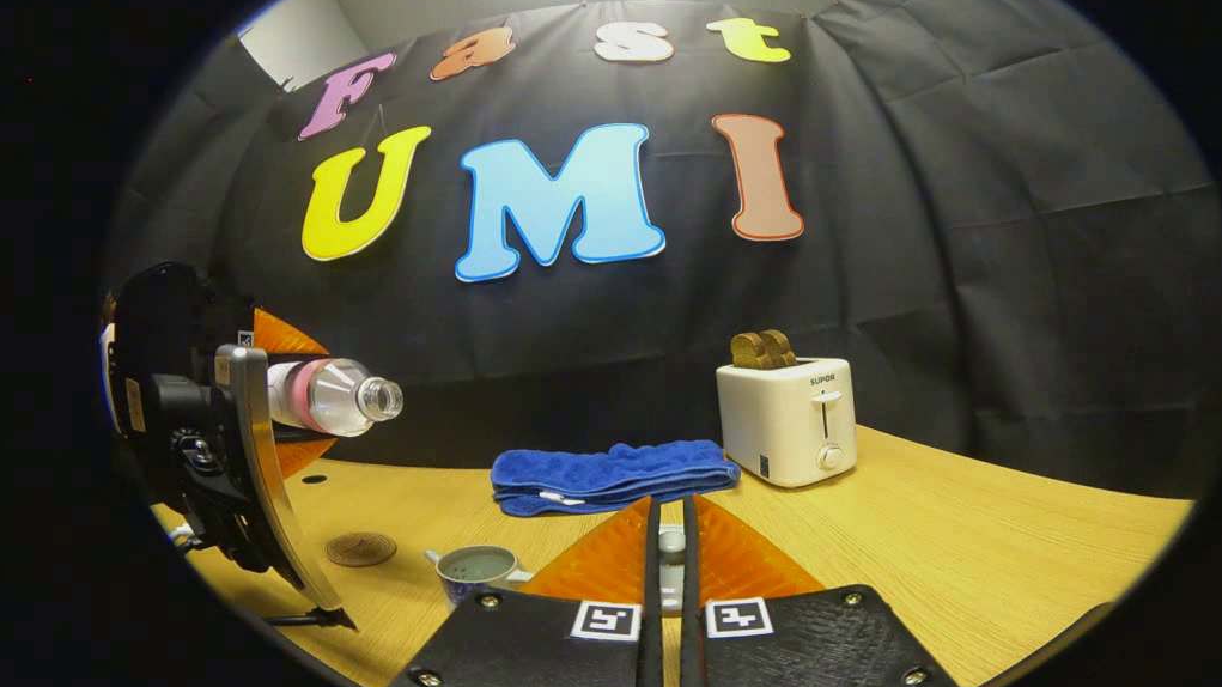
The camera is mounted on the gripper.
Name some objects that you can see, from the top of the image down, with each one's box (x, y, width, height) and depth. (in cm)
blue letter M: [455, 123, 210, 159]; 65.8 cm
white toaster: [716, 358, 141, 129]; 40.6 cm
blue towel: [491, 440, 249, 76]; 44.1 cm

